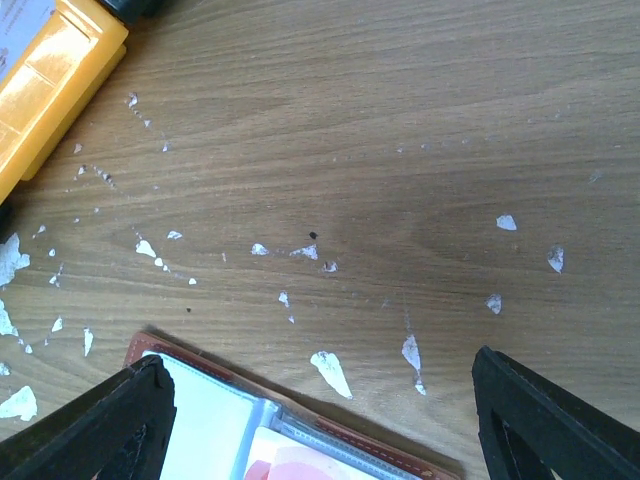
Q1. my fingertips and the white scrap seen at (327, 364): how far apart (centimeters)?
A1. 7.0

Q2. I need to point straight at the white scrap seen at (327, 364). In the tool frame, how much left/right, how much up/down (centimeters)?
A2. right by 0.2, down by 4.6

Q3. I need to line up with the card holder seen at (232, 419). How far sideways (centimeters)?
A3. left by 3.8

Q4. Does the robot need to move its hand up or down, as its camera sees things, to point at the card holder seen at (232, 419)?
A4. down

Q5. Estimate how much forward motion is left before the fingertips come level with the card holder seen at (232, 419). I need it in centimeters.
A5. 4.2

